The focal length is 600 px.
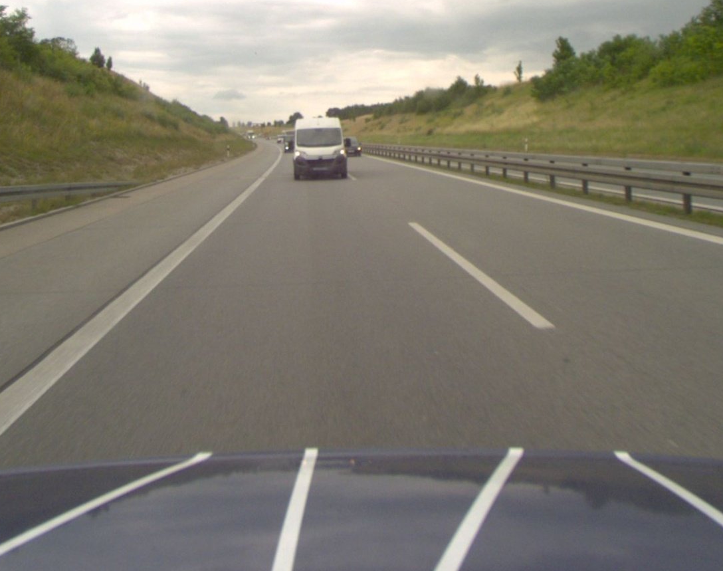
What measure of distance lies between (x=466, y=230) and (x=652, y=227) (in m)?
3.08

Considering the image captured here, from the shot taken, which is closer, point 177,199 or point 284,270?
point 284,270

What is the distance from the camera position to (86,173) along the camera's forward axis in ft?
70.2

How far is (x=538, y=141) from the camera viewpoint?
189 ft

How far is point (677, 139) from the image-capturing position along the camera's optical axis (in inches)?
1512

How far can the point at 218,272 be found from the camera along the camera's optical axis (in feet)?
25.7

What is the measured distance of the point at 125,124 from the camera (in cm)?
3454

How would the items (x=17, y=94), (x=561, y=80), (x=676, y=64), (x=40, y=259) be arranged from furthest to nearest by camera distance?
(x=561, y=80), (x=676, y=64), (x=17, y=94), (x=40, y=259)

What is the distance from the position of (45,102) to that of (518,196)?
23.6 m

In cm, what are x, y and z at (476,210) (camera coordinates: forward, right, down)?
(1321, 240, -167)

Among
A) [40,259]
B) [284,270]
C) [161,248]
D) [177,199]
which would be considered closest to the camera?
[284,270]

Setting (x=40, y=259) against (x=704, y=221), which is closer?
(x=40, y=259)

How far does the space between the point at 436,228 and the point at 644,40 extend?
70208mm

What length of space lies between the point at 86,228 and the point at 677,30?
6814 cm

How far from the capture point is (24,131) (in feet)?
72.4

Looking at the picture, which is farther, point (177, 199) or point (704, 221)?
point (177, 199)

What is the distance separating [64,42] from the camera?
53.4 m

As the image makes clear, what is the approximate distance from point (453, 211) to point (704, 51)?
142ft

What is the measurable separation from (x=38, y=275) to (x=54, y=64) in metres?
37.2

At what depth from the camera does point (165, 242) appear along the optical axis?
33.4 feet

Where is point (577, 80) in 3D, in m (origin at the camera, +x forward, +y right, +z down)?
(72.89, 26.31, -25.15)

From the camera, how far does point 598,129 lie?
49.6 m

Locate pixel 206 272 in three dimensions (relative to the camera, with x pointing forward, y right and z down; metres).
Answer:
(7.87, -2.04, -0.19)
